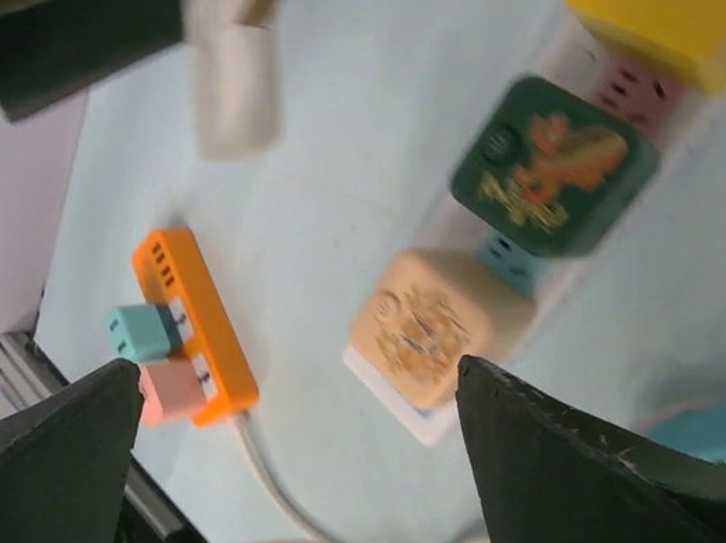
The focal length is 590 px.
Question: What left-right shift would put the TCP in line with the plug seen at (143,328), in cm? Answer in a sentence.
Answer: To be in line with the plug seen at (143,328), the fingertips should slide 11 centimeters left.

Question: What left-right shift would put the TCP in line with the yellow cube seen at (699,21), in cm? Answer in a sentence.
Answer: To be in line with the yellow cube seen at (699,21), the fingertips should slide 13 centimeters right.

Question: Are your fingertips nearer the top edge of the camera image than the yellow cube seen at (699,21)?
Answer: No.

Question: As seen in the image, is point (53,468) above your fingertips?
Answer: No.

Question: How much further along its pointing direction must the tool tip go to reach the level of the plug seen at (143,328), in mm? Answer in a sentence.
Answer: Depth-wise, along the approach, the plug seen at (143,328) lies in front of the fingers by 179 millimeters.

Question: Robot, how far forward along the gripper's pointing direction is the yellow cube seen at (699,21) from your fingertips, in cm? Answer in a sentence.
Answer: Counting only the direction the gripper points, the yellow cube seen at (699,21) is ahead of the jaw tips by 11 centimeters.

